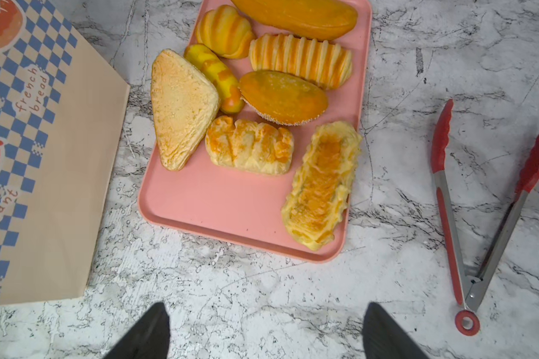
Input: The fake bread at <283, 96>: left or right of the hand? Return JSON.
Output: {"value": "right"}
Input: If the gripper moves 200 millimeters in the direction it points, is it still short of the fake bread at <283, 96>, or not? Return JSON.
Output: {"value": true}
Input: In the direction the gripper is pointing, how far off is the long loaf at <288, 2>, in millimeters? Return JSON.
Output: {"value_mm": 385}
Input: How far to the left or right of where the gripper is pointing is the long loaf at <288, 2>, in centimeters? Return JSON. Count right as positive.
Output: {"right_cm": 3.7}
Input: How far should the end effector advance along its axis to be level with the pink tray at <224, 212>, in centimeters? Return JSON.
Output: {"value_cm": 23.7}
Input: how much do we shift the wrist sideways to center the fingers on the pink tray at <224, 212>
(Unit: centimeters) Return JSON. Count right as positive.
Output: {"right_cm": -5.1}
